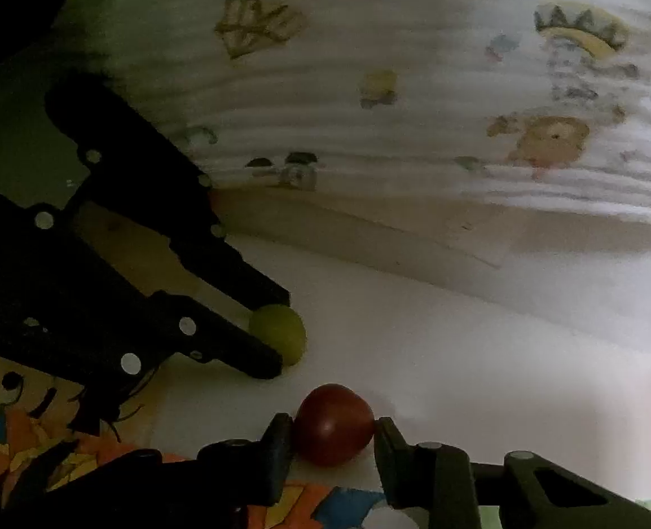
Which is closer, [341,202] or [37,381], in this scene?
[37,381]

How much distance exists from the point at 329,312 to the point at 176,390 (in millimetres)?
85

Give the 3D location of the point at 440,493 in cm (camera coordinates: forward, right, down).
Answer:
(7.1, 2.2, 4.4)

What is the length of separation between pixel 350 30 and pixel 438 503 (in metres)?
0.16

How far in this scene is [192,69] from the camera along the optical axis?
0.520ft

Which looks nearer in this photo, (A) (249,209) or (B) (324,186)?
(B) (324,186)

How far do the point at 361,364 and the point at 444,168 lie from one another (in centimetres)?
9.6

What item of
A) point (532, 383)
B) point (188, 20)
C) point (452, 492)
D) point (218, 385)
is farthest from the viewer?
point (532, 383)

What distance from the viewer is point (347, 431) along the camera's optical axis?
14.3 cm

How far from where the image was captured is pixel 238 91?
167mm

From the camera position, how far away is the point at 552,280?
9.04 inches

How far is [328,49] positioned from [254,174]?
2.64 inches

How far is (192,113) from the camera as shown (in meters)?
0.17

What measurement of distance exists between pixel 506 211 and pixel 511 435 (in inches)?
4.53

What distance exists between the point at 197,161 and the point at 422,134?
0.10 meters

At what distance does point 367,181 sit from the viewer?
0.18 meters

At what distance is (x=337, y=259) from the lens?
0.783 feet

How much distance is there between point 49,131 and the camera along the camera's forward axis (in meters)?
0.13

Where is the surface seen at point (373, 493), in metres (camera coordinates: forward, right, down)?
(0.149, 0.019, 0.090)

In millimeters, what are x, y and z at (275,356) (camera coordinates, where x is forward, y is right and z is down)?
(169, -21, 37)

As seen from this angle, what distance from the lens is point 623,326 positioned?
0.24 meters

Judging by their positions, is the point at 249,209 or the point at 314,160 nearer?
the point at 314,160

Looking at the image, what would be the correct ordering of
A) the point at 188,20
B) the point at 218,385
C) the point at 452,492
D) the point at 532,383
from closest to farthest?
1. the point at 452,492
2. the point at 188,20
3. the point at 218,385
4. the point at 532,383
